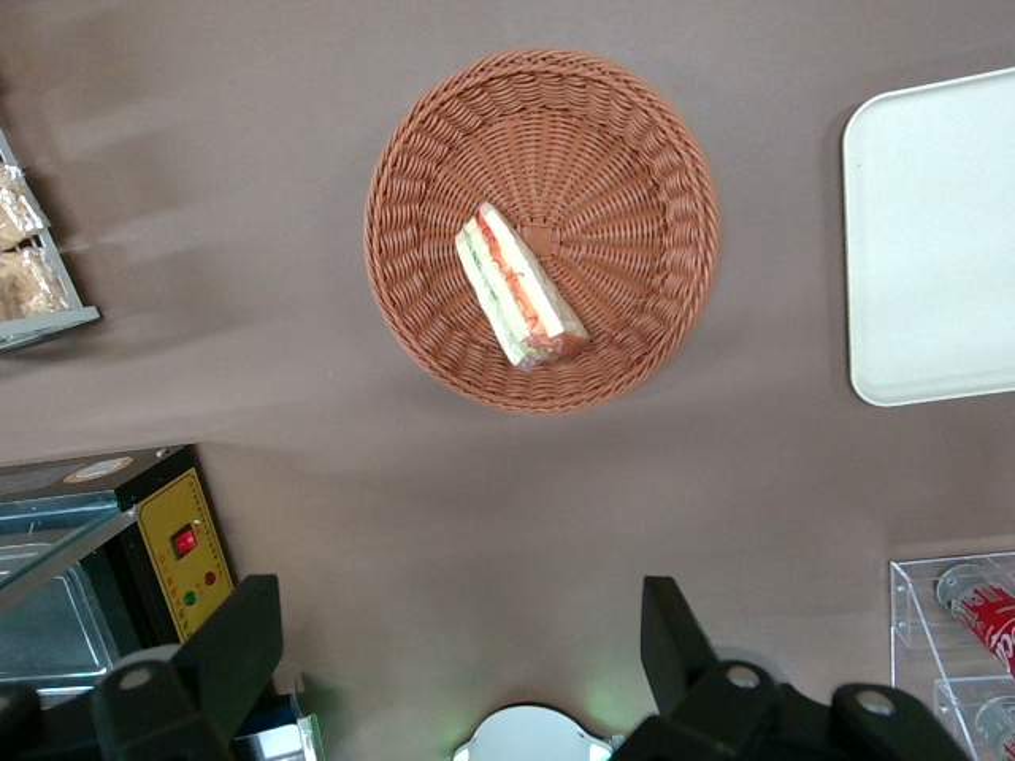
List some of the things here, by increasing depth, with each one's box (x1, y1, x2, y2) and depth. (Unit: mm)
plastic-wrapped bread: [455, 203, 590, 369]; 462 mm
white tray: [844, 68, 1015, 406]; 507 mm
round wicker basket: [365, 49, 718, 412]; 524 mm
gray display rack: [0, 130, 100, 352]; 544 mm
plastic-wrapped bread: [0, 247, 70, 322]; 590 mm

